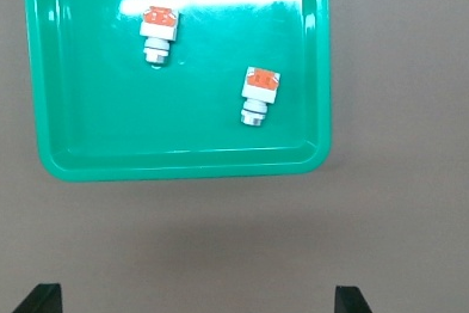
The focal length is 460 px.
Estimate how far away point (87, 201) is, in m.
0.560
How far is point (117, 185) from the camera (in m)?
0.557
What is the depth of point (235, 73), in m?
0.539
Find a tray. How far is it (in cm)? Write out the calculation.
Location: (118, 116)
Opposite edges: (31, 64), (329, 51)
Size in the image = √((329 − 31)² + (64 − 51)²) = 298 px
True size ≈ 33.1 cm
Distance from the camera = focal length × true size / size in the image = 460 × 33.1 / 298 = 51.1 cm
